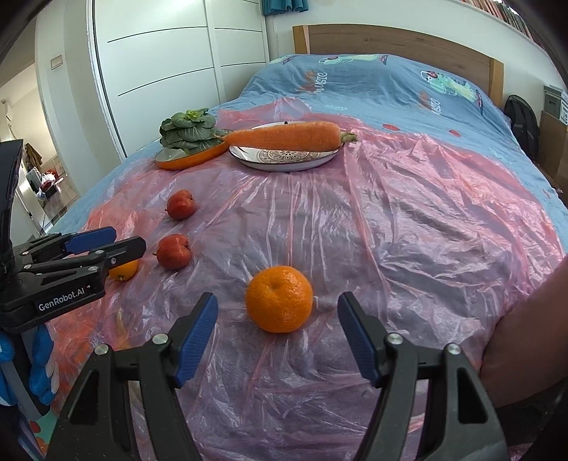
I'd like the distance from the camera to the surface at column 162, row 292. About 17 cm.
Roughly how far is the surface at column 162, row 292 from the surface at column 220, row 395 in the actual scene? About 10 cm.
Tell me the distance from the camera to the surface at column 338, row 277. About 15 cm.
Find the distance between the surface at column 338, row 277 and the surface at column 148, row 163. About 43 cm.
How far away from the viewer does the surface at column 360, row 109 sit? About 53 cm.
How far away does the surface at column 220, row 395 sit from the point where this was shot? About 11 cm.
